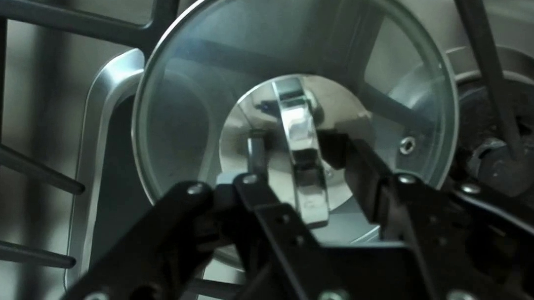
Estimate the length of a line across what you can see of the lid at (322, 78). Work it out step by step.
True span ≈ 16.5 cm
Edges: (137, 89), (450, 71)
Apparent span = sqrt((450 - 137)^2 + (89 - 71)^2) = 314 px
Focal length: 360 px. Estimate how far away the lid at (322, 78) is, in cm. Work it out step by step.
Distance from the camera = focal length * true span / apparent span = 360 * 16.5 / 314 = 18.9 cm
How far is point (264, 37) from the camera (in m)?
0.19
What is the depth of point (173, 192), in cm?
11.8
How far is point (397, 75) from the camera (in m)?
0.20
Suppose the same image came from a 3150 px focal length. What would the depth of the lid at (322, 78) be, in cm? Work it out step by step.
Distance from the camera = focal length * true span / apparent span = 3150 * 16.5 / 314 = 165.5 cm
